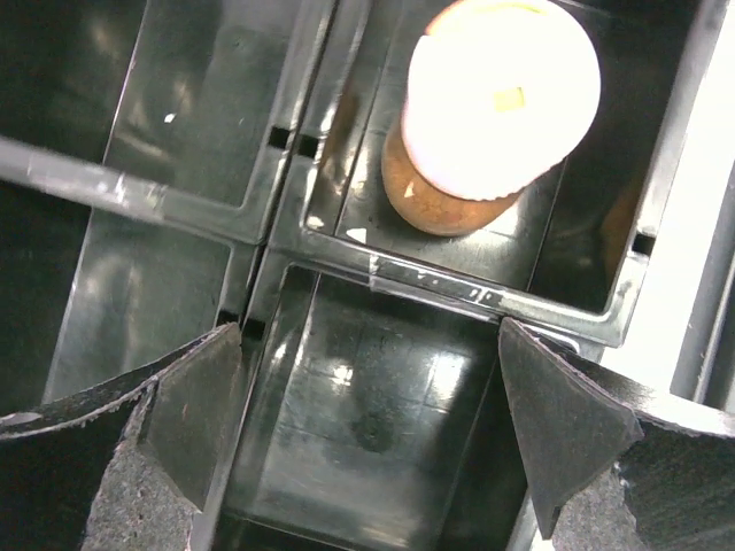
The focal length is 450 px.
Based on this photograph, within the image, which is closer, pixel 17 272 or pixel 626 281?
pixel 626 281

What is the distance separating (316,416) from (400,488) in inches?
2.28

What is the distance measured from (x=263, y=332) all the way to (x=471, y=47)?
0.341 ft

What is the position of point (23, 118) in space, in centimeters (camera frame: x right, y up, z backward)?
(-13.4, 6.1, -17.0)

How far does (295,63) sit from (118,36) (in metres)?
0.131

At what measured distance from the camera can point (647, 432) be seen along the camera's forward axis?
6.9 cm

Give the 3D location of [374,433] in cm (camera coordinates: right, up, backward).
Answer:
(0.0, -8.1, -23.2)

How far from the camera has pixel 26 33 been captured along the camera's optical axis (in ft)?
0.546

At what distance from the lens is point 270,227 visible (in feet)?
0.479

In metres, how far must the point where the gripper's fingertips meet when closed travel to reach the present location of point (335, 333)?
0.084

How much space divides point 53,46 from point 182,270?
10.8 centimetres

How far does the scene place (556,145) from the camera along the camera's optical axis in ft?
0.368

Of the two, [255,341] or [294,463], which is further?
[294,463]

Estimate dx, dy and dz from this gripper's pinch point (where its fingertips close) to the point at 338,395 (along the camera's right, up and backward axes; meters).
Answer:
(-0.017, -0.042, -0.083)

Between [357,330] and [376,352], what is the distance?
15mm

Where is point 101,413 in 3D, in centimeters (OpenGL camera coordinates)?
(-4.7, -2.3, -7.6)

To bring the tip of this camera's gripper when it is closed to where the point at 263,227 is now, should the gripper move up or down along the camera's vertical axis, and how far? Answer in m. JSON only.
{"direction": "up", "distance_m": 0.034}

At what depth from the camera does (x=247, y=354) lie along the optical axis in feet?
0.494

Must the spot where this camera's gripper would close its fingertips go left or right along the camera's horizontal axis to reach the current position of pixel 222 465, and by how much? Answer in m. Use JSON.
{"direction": "left", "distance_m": 0.051}

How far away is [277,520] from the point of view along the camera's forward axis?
0.781 ft

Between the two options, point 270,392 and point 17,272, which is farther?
point 270,392

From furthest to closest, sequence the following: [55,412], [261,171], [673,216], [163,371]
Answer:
[673,216]
[261,171]
[163,371]
[55,412]

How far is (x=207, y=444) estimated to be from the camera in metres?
0.118

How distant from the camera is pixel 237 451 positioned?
0.160m

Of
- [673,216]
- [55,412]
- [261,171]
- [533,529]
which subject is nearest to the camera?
[55,412]

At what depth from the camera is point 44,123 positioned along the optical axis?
18.0cm

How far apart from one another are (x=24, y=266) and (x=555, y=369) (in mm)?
212
